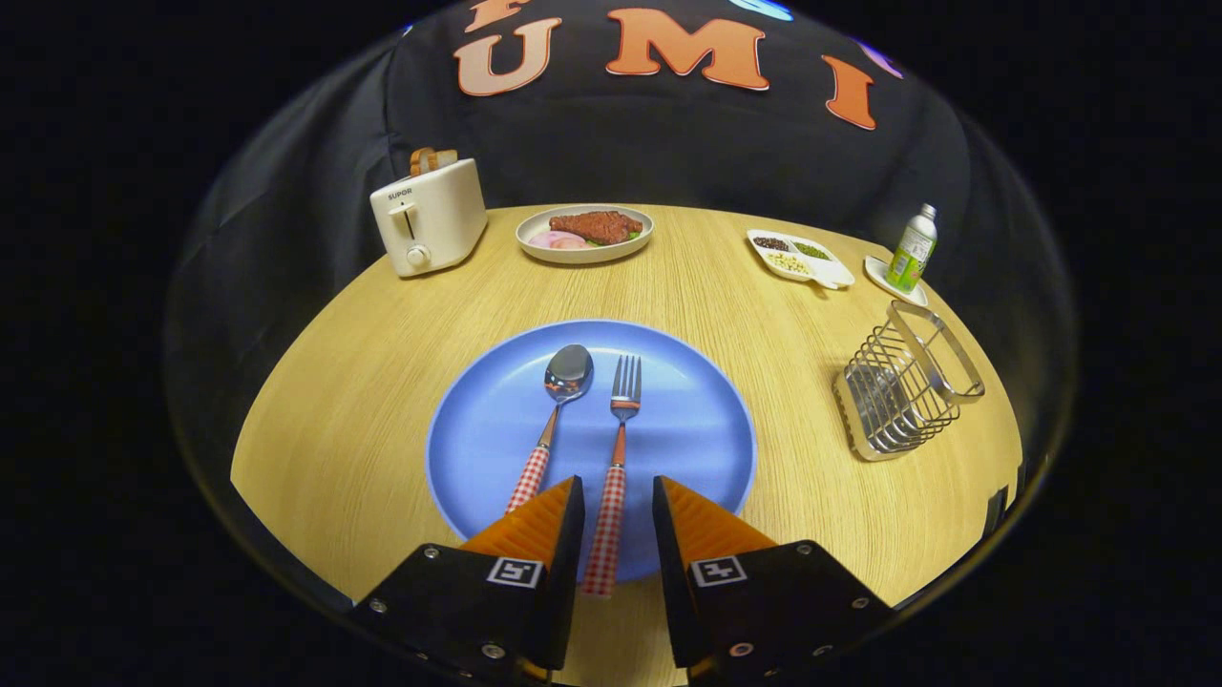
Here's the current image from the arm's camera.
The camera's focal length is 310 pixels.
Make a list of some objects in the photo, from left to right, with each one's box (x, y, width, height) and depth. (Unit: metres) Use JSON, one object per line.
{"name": "white toaster", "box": [369, 158, 118, 119], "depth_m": 0.305}
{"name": "blue plate", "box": [425, 321, 331, 261], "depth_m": 0.201}
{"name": "spoon with checkered handle", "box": [506, 344, 88, 169], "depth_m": 0.221}
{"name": "white oval plate", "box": [516, 204, 138, 60], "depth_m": 0.435}
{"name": "brown meat", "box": [549, 211, 94, 34], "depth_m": 0.405}
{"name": "white divided tray", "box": [747, 229, 108, 60], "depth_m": 0.352}

